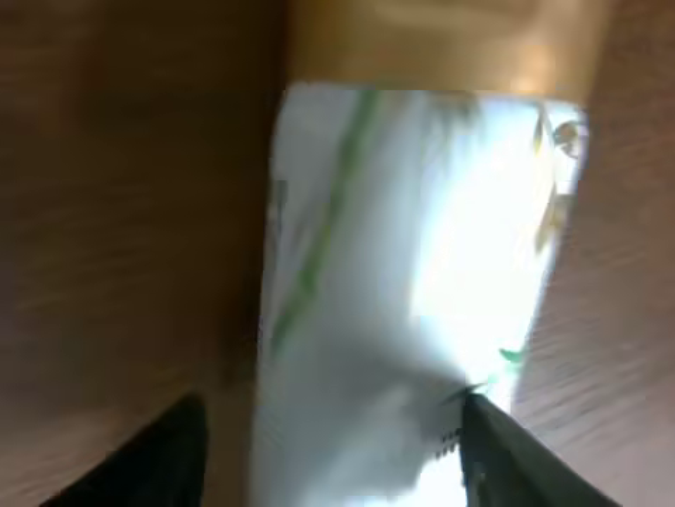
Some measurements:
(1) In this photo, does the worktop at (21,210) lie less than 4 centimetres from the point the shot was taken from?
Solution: no
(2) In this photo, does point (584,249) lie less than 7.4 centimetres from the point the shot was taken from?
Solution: no
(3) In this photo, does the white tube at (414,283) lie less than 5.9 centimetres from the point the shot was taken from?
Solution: no
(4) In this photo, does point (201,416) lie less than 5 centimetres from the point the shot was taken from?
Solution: no
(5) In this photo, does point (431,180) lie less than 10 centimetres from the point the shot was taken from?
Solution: yes
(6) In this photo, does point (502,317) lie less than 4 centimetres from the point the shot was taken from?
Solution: no
